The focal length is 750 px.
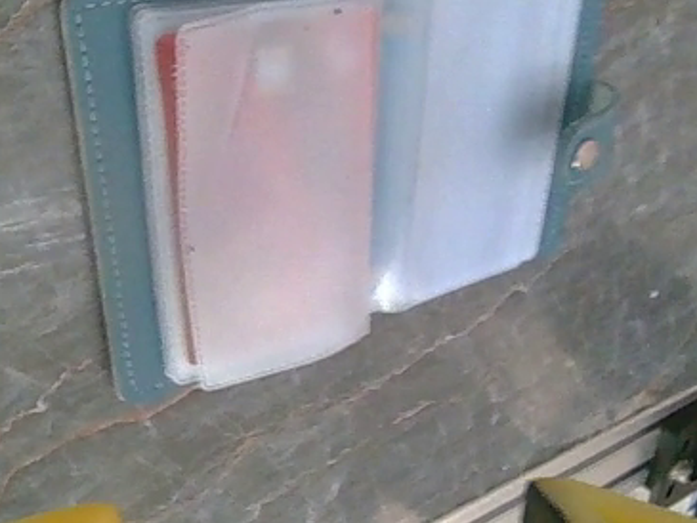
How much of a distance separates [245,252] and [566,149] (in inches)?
4.85

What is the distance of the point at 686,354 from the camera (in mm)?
388

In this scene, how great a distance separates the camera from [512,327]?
289 millimetres

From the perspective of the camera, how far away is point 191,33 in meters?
0.15

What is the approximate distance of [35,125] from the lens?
154mm

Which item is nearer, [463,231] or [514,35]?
[514,35]

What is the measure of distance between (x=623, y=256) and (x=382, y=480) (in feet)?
0.43

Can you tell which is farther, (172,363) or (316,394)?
(316,394)

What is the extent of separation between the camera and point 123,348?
187 mm

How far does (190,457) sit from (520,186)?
0.13m

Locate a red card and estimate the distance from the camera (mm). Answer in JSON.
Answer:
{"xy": [281, 189], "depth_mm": 177}

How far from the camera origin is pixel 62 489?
7.93 inches

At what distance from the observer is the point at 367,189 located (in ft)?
0.63

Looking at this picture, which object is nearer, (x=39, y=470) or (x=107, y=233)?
(x=107, y=233)

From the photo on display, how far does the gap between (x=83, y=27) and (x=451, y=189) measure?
11.4 cm

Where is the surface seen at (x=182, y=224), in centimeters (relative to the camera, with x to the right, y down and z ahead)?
(-3.8, -0.8, 16.9)

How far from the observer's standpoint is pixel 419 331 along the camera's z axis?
258mm

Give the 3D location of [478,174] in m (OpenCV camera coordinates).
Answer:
(0.038, -0.026, 0.225)
